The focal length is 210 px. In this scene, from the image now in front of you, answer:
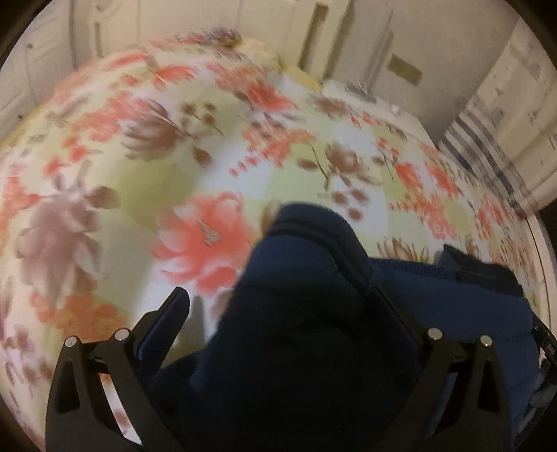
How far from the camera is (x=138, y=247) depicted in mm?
118

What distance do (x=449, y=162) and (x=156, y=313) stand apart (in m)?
0.48

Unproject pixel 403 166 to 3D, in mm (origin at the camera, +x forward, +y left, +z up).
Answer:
(243, -169, 84)

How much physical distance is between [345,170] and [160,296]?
0.649ft

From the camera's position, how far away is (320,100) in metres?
0.29

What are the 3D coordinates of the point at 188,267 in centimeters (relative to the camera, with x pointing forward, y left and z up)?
(12.9, 5.8, -2.5)

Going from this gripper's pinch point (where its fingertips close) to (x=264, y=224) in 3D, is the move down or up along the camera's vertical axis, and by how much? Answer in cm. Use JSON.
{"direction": "up", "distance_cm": 3.8}

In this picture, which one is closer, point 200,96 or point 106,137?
point 106,137

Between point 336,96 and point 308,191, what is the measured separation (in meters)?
0.71

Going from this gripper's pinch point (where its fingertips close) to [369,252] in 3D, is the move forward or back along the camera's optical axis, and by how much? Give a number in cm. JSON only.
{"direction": "forward", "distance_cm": 3.2}

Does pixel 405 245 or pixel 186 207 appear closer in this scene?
pixel 186 207

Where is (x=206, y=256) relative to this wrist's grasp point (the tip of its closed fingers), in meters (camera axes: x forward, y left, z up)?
(0.005, 0.047, 0.016)

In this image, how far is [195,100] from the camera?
0.581 feet

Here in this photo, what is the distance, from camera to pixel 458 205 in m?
0.23

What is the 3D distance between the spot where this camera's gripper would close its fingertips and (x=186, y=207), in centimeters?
8.6

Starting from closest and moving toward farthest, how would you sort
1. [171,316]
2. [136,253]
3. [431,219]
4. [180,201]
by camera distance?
1. [171,316]
2. [136,253]
3. [180,201]
4. [431,219]

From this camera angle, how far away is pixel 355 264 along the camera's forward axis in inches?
4.47

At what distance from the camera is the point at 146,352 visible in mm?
61

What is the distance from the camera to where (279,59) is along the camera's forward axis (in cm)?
74.1

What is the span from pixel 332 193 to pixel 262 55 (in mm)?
774

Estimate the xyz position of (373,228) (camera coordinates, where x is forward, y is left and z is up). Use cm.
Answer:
(17.6, -8.3, 0.0)

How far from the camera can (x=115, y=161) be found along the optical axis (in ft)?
0.38

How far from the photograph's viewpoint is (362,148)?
238 mm

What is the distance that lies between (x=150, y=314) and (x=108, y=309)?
50 millimetres

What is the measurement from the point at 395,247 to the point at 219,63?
30.3 centimetres

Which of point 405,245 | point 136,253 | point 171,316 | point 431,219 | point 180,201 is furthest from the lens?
point 431,219

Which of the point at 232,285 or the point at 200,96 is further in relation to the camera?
the point at 200,96
